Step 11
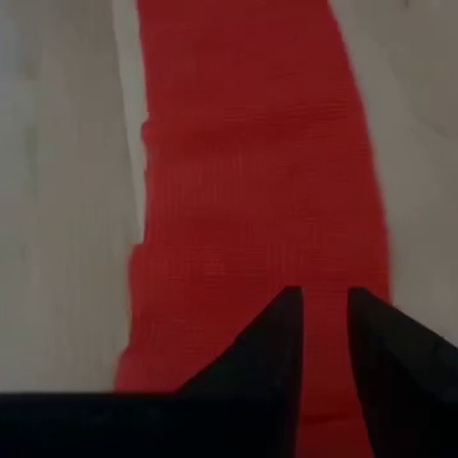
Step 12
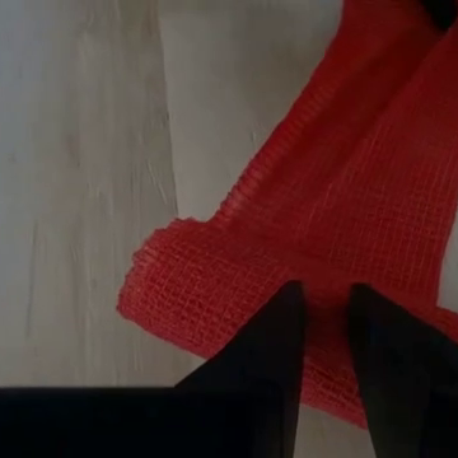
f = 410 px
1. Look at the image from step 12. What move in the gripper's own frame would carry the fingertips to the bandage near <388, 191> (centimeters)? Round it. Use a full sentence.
To land the fingertips on the bandage near <388, 191>, translate the gripper 2 cm right, 2 cm up and 3 cm forward.
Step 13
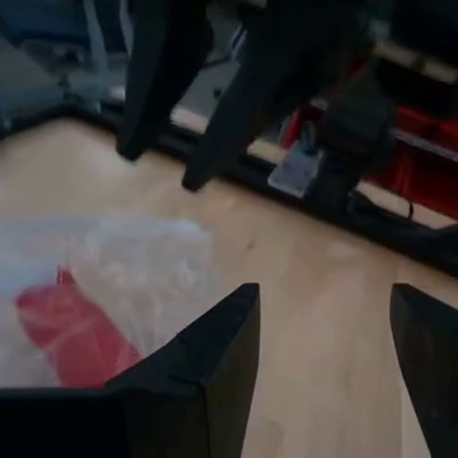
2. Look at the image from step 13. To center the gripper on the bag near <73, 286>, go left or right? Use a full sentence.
Relative to the gripper, the bag near <73, 286> is on the left.
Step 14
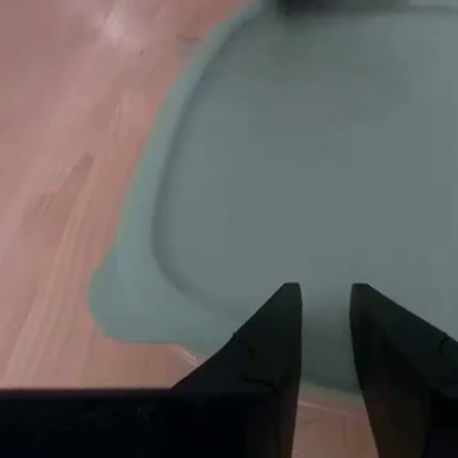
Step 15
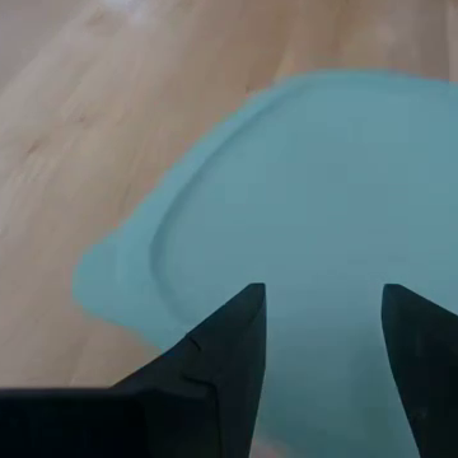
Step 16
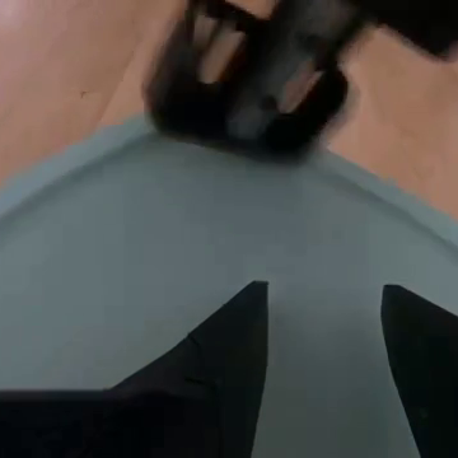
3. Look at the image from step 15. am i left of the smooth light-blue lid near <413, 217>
yes
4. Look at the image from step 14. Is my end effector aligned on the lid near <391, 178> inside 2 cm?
no
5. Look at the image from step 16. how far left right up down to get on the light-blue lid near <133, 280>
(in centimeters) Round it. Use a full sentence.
In the wrist camera view, aligning the jaws with the light-blue lid near <133, 280> takes a move of 6 cm left and 0 cm up.
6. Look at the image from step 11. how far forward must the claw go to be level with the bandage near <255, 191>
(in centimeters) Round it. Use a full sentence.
Only counting the approach direction, the bandage near <255, 191> is forward of the fingertip plane by 6 cm.
